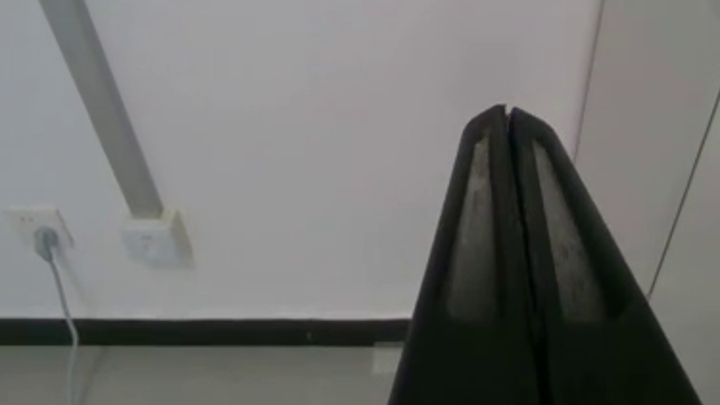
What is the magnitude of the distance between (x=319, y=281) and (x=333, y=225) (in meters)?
0.116

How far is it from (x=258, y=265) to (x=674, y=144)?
0.620m

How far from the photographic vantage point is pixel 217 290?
94.5 cm

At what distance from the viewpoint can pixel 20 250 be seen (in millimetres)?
927

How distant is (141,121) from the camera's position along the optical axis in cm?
74.3

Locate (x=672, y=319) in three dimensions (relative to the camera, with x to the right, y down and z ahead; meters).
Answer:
(0.250, 0.095, 0.482)

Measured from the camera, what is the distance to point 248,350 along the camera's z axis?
102.0cm

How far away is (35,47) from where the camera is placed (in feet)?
2.274

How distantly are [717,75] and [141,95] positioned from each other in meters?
0.583

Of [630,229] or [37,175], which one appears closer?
[630,229]

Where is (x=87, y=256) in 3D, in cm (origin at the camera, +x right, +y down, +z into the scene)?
(-35.9, 6.9, 91.9)

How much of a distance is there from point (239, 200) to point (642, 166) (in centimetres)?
50.6

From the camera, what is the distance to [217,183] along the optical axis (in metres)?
0.798

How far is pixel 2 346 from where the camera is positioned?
107.8 cm

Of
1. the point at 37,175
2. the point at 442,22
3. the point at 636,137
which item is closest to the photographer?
the point at 636,137

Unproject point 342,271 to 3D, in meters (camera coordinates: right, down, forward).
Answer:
(-0.020, 0.093, 0.892)

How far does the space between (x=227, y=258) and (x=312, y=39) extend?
36.7cm

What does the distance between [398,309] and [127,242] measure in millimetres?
370

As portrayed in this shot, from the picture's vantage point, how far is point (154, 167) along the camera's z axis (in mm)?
789

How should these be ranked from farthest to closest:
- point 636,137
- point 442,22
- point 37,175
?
point 37,175
point 442,22
point 636,137

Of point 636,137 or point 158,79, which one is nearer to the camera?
point 636,137

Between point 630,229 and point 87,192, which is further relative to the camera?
point 87,192

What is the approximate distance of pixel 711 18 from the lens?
0.332 m
